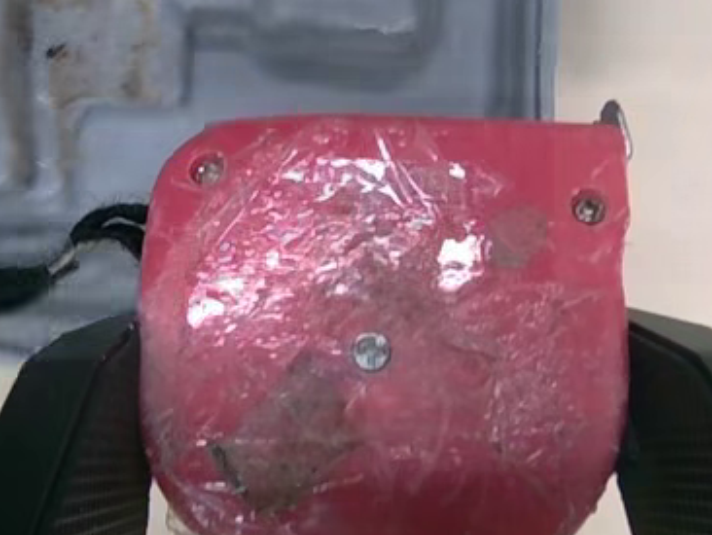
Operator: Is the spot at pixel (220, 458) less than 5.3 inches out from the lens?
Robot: Yes
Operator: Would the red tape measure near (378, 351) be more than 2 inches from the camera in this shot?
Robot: Yes
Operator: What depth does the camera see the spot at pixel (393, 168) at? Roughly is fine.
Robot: 4 inches
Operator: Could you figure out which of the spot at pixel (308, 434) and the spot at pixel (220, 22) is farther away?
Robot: The spot at pixel (220, 22)
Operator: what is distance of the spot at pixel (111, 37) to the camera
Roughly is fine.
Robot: 6 inches
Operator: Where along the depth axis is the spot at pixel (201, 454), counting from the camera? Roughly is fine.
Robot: 3 inches
